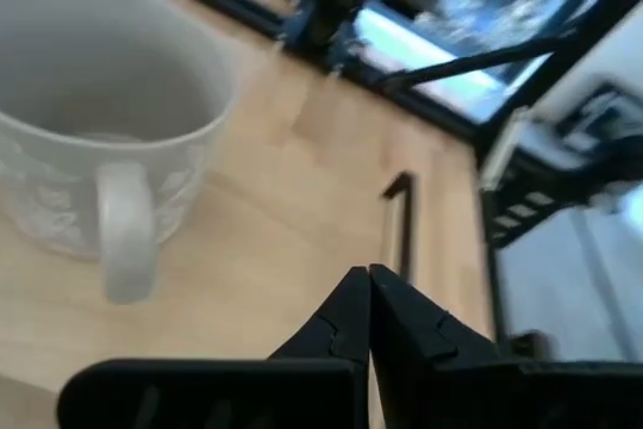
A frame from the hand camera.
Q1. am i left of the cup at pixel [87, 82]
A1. no

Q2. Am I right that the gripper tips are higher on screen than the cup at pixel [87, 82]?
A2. no

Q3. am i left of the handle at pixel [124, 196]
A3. no

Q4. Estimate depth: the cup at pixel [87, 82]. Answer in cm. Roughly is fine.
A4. 21 centimeters

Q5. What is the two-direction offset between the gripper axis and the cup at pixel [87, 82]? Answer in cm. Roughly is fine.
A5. 14 centimeters left and 5 centimeters up

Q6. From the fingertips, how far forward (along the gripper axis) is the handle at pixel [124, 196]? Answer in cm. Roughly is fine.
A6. 3 centimeters

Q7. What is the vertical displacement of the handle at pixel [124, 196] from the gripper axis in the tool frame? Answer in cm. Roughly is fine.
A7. 2 centimeters up

